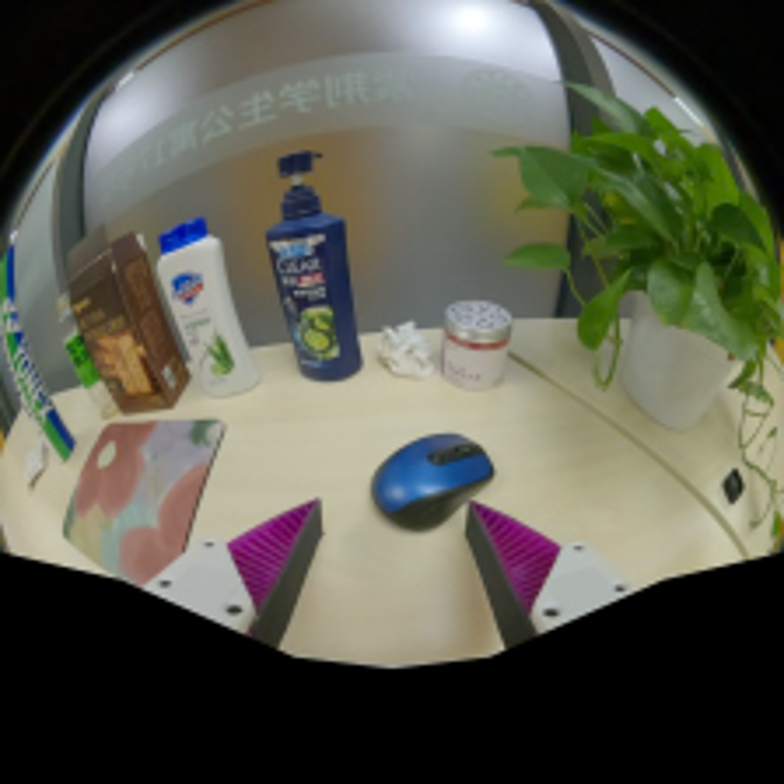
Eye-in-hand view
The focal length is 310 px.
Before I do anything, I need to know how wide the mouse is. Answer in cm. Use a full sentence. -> From the image, the width of the mouse is estimated at 5.3 centimeters.
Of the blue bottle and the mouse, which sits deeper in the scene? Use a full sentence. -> Of the blue bottle and the mouse, the one with the larger depth is the blue bottle.
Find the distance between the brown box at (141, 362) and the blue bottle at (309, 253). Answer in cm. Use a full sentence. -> The distance from the brown box at (141, 362) to the blue bottle at (309, 253) is 23.8 centimeters.
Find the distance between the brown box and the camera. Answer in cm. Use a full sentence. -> Measured from the camera, the brown box is 26.3 centimeters away.
